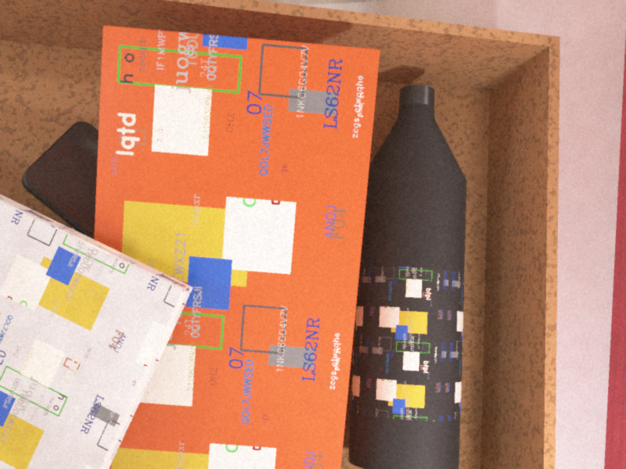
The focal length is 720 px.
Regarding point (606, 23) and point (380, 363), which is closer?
point (380, 363)

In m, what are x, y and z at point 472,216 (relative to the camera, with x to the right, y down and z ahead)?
(0.146, -0.017, 0.655)

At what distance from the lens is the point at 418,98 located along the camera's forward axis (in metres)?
0.60

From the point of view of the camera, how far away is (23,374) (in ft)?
1.49

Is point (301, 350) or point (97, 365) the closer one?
point (97, 365)

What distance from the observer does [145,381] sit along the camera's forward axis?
467mm

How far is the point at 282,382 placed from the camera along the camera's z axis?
50.3cm

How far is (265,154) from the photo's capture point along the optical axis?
1.579 ft

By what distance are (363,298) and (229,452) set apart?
0.16 metres

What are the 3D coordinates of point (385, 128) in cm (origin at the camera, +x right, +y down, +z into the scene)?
(6.6, -9.7, 65.2)

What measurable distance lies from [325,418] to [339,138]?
0.20 meters

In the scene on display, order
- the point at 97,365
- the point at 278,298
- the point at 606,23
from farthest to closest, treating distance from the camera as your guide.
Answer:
the point at 606,23 > the point at 278,298 > the point at 97,365

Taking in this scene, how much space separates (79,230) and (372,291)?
0.754 feet

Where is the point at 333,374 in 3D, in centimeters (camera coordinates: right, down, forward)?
(1.5, 9.9, 50.3)

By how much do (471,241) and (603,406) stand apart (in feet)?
0.64

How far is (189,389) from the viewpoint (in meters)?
0.50

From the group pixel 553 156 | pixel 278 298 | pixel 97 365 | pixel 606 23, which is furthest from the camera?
pixel 606 23

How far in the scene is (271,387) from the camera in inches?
19.83

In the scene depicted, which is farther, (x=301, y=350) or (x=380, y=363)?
(x=380, y=363)

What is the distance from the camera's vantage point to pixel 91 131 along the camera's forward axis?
572 mm

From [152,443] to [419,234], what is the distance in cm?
25.0

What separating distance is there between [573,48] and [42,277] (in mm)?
530

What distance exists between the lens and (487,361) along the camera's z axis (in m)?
0.63
